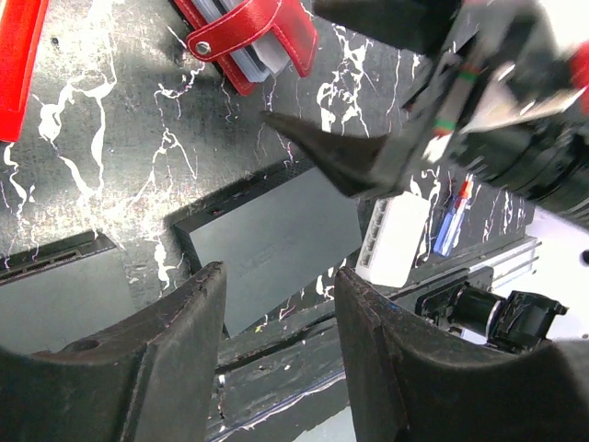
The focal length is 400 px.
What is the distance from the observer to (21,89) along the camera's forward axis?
186 millimetres

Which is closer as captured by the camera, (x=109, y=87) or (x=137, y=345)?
(x=137, y=345)

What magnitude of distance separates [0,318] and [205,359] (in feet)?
0.549

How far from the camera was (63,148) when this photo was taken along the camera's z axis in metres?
0.233

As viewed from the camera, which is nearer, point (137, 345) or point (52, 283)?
point (137, 345)

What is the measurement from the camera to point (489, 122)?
0.567ft

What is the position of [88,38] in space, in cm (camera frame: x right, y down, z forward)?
(-12.0, -10.7, 22.8)

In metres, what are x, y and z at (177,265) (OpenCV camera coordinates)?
(-0.089, 0.034, 0.298)

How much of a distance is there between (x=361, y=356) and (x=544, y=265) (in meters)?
0.813

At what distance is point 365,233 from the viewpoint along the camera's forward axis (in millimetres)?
430

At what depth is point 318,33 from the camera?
0.333 m

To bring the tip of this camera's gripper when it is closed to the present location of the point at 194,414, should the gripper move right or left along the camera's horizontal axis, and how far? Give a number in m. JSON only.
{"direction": "left", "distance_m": 0.019}

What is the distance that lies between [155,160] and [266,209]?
3.51 inches

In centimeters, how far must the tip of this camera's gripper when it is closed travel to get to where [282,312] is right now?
24.1

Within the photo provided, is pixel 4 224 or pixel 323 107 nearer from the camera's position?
pixel 4 224

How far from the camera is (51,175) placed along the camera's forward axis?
23.2 cm

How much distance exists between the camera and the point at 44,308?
223 mm

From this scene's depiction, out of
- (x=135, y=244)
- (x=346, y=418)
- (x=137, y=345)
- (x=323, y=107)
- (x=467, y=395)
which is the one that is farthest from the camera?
(x=346, y=418)

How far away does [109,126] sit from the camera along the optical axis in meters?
0.246

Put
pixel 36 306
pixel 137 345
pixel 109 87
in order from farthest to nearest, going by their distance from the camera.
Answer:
pixel 109 87, pixel 36 306, pixel 137 345

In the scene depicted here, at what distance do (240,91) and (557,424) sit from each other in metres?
0.289

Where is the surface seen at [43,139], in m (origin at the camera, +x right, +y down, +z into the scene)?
(-0.145, -0.047, 0.225)

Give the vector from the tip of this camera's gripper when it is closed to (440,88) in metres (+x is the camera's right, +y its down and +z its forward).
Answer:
(0.067, -0.074, 0.018)

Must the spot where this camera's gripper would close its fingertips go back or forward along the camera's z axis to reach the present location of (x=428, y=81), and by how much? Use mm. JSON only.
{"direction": "forward", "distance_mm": 65}

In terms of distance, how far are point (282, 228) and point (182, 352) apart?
0.777ft

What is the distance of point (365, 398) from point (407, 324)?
0.069 ft

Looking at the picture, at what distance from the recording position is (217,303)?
0.133 metres
